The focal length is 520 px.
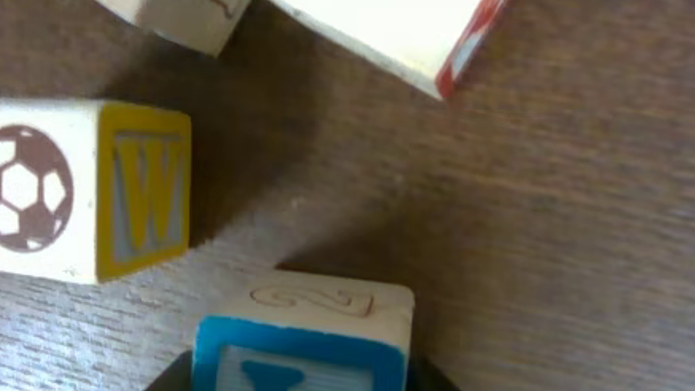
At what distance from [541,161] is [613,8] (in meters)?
0.028

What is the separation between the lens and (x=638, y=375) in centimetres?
9.2

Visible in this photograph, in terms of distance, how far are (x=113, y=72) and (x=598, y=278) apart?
0.105 m

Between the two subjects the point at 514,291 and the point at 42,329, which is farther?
the point at 42,329

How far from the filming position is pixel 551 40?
3.60 inches

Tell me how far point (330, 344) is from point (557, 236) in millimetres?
46

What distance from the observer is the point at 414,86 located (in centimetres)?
9.6

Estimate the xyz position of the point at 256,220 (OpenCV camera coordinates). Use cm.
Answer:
(-1.9, 0.5, 10.5)

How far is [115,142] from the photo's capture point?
3.19 inches

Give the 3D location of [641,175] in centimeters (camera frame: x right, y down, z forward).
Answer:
(4.9, -0.3, 9.0)

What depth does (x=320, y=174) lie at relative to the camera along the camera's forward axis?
102mm

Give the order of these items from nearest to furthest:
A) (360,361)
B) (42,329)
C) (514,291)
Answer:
(360,361) → (514,291) → (42,329)

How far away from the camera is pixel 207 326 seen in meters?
0.075

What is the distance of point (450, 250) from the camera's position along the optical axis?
0.097m

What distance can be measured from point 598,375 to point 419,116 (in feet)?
0.181

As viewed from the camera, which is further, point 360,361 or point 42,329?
point 42,329

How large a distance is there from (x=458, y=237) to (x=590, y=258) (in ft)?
0.072

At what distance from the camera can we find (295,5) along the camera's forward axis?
0.228ft

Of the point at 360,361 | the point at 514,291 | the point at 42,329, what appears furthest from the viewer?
the point at 42,329

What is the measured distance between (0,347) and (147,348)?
0.141ft

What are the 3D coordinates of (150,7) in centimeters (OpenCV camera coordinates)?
(-3.0, -2.9, 7.6)

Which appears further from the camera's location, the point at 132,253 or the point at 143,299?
the point at 143,299

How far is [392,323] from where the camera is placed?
0.079 m
